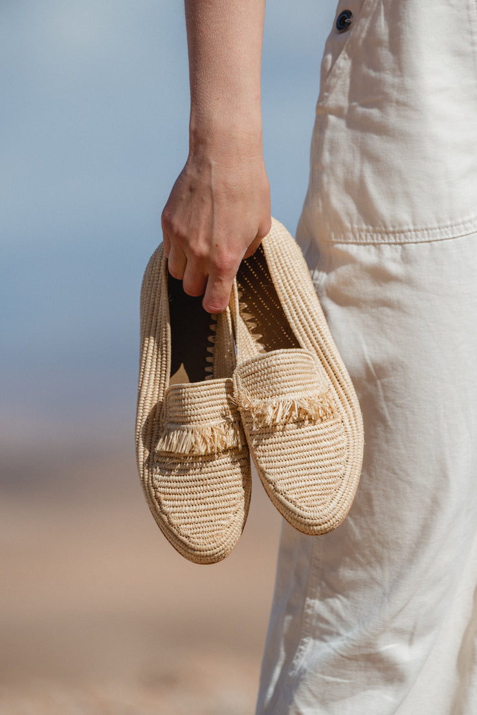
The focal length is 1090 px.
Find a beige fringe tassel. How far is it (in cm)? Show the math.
Location: (287, 408)
Edges: (239, 407), (335, 408)
Apparent span = √((335 − 239)² + (408 − 407)²) = 96 px
True span ≈ 7.4 cm
Distance from the camera = focal length × true span / apparent span = 1090 × 7.4 / 96 = 84.0 cm
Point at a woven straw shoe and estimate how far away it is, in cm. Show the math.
Location: (295, 389)
Edges: (274, 219), (323, 532)
Apparent span = √((323 − 274)² + (532 − 219)²) = 317 px
True span ≈ 24.8 cm
Distance from the camera = focal length × true span / apparent span = 1090 × 24.8 / 317 = 85.3 cm
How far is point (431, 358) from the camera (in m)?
0.89
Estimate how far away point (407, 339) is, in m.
0.89
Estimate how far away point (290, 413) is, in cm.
83.8
